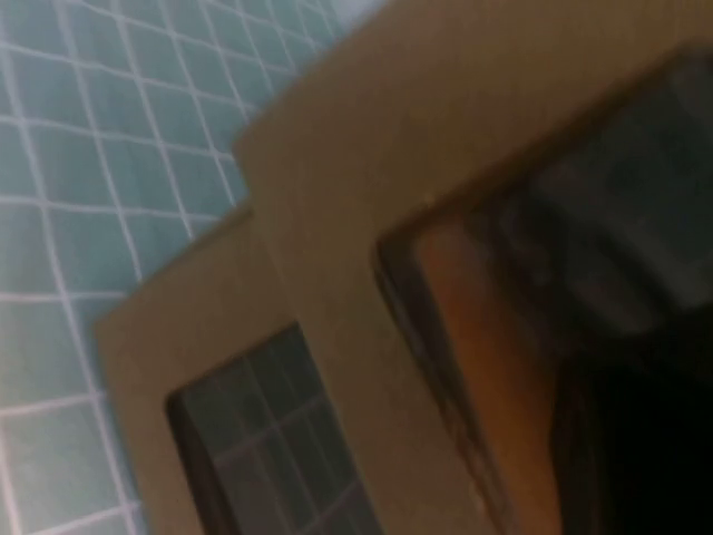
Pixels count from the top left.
the surface at <203, 368> depth value:
27.4 cm
lens-to-surface at <129, 48> distance:
44.3 cm
nearest to cam (the surface at <46, 171>|the surface at <203, 113>):
the surface at <46, 171>
nearest to cam (the surface at <192, 280>|the surface at <128, 262>):
the surface at <192, 280>
3D distance between the surface at <203, 368> and the surface at <184, 156>:
19.7 cm
distance camera to the surface at <184, 156>:
42.8 cm
